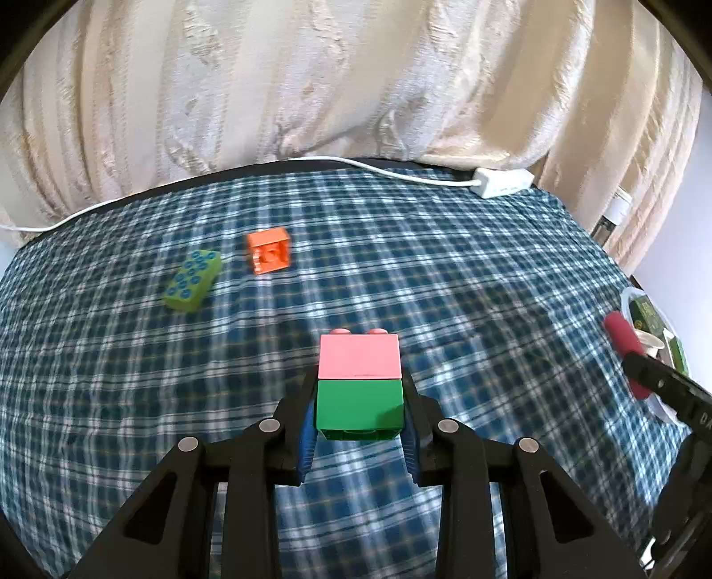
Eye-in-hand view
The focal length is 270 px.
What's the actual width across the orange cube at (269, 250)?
34 mm
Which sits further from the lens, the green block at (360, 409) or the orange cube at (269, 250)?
the orange cube
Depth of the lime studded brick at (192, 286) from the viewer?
191 mm
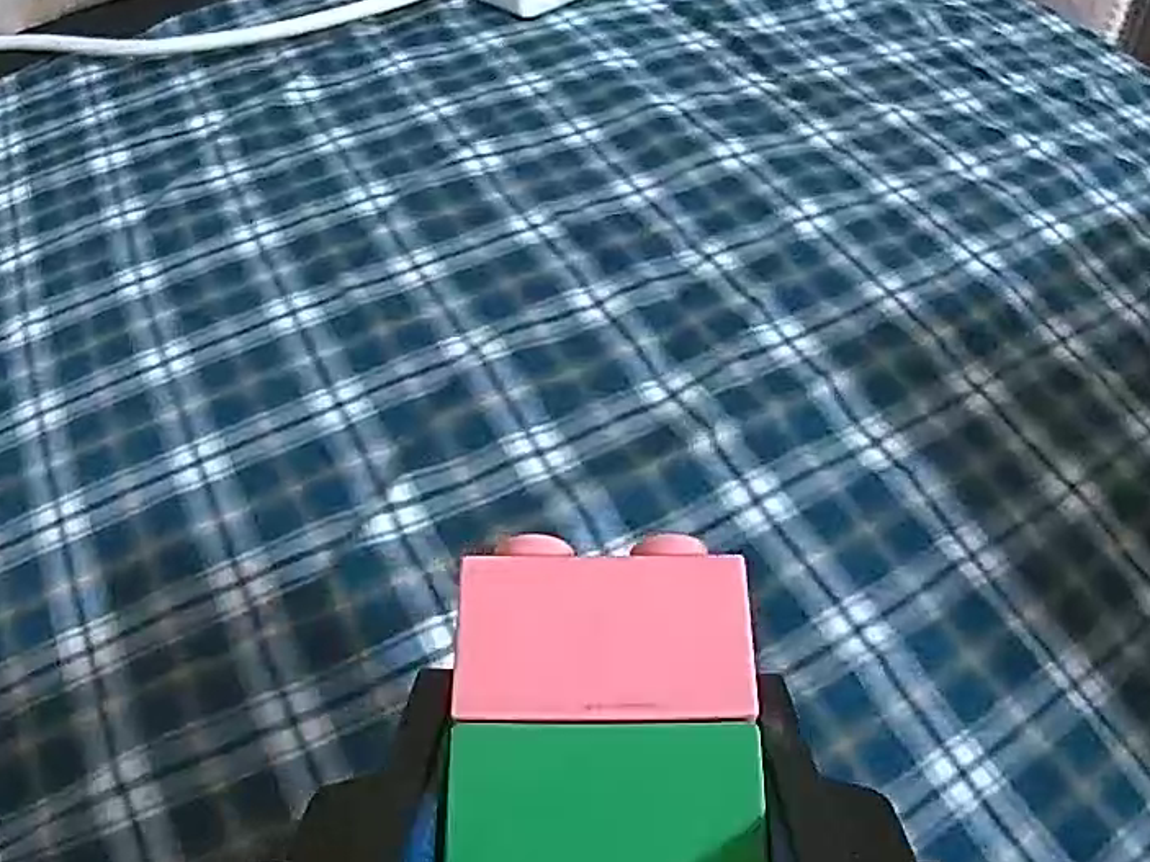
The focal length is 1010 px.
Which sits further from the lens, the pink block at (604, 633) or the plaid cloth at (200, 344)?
the plaid cloth
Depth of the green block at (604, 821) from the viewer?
92 mm
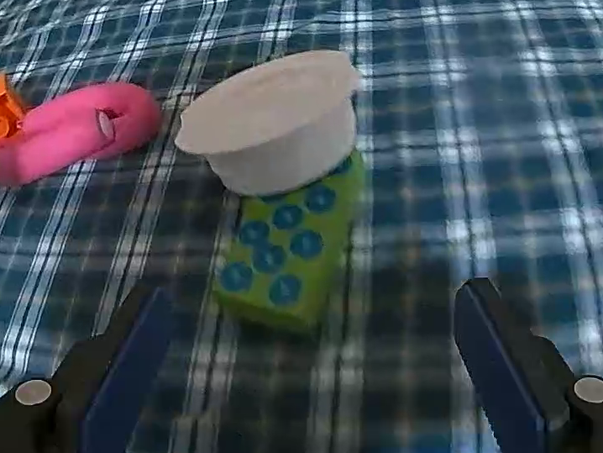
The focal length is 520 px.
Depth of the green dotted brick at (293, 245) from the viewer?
147 mm
